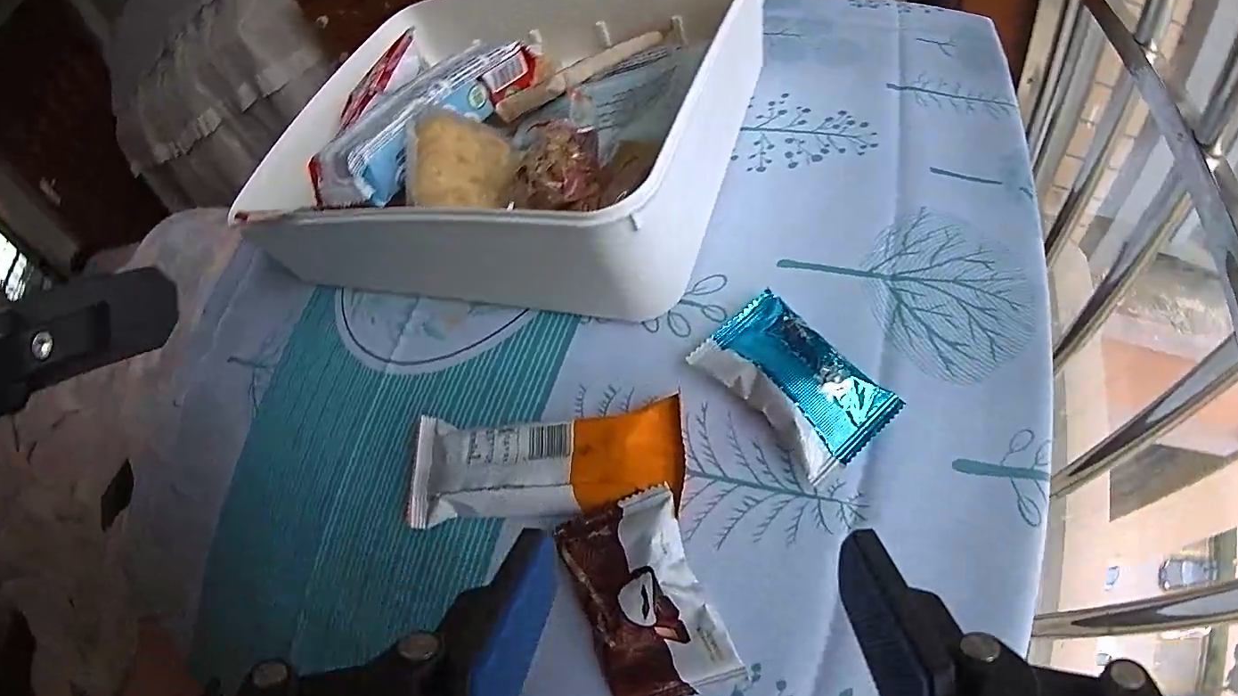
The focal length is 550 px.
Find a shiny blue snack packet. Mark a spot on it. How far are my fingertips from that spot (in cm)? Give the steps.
Where the fingertips would meet: at (702, 546), depth ≈ 12.9 cm
Shiny blue snack packet: at (826, 411), depth ≈ 20.4 cm
Ahead = object depth - fingertip depth = 20.4 - 12.9 = 7.5 cm
Right of the fingertips ≈ 4.8 cm
Down from the fingertips ≈ -3.1 cm
Total distance = sqrt(ahead^2 + right^2 + down^2) = sqrt(7.5^2 + 4.8^2 + (-3.1)^2) = 9.4 cm
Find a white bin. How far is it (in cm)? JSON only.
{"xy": [623, 262], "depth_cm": 19.9}
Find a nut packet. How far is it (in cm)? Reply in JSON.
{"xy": [663, 644], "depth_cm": 18.8}
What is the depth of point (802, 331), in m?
0.217
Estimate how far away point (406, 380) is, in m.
0.266
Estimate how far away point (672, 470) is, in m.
0.206
